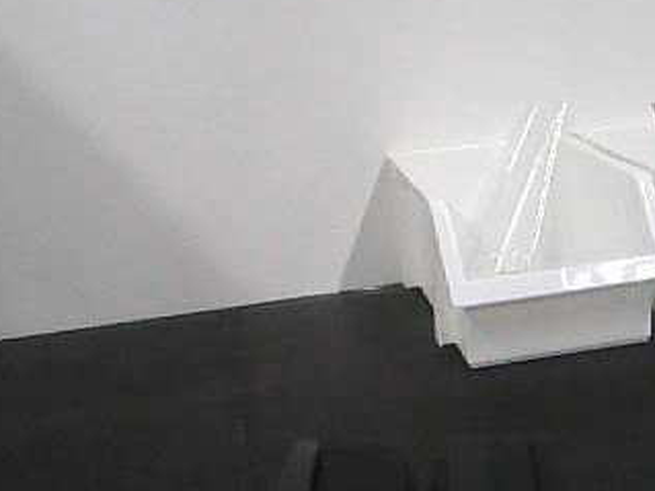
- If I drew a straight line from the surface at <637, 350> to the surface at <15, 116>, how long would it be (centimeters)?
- 48.4cm
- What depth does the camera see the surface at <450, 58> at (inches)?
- 32.0in
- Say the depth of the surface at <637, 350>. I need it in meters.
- 0.650m
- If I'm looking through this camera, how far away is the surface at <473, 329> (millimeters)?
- 646mm
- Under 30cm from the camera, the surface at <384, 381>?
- no
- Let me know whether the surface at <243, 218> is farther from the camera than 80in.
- no
